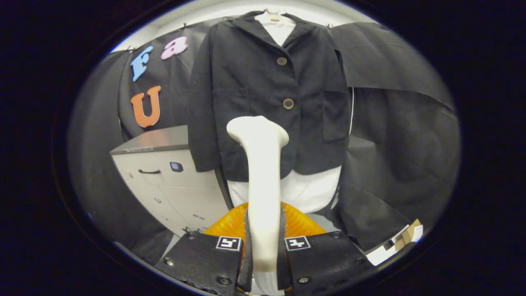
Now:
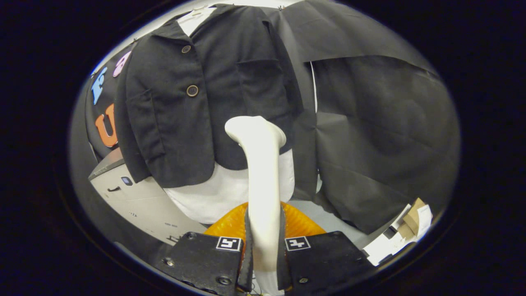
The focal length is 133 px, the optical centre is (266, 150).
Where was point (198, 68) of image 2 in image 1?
[296, 85]
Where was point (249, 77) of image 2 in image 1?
[329, 103]
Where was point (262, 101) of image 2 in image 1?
[335, 125]
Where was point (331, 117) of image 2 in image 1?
[361, 142]
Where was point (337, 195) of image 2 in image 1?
[351, 213]
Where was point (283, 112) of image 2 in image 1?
[343, 137]
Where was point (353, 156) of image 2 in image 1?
[373, 179]
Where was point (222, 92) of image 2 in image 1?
[310, 112]
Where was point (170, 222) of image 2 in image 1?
[199, 214]
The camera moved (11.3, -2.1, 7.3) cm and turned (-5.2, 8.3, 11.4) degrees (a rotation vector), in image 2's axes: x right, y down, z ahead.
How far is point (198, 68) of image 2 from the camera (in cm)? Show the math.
Match in image 1: (296, 85)
Lens distortion: too large to triangulate
Depth ≈ 16.7 cm
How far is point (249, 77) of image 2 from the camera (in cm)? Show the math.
Match in image 1: (329, 103)
Lens distortion: too large to triangulate
Depth ≈ 20.6 cm
